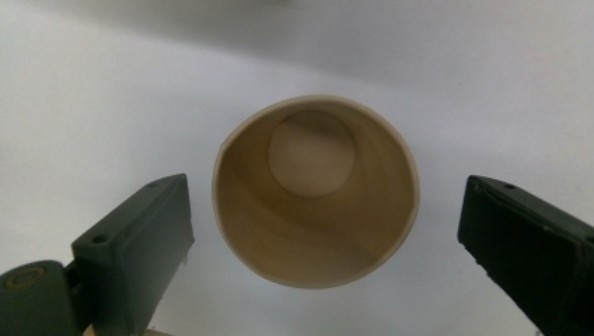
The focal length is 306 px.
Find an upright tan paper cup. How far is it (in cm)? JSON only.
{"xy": [316, 191], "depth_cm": 18.9}
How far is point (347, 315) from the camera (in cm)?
21.5
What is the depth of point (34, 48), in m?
0.178
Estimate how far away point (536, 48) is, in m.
0.169
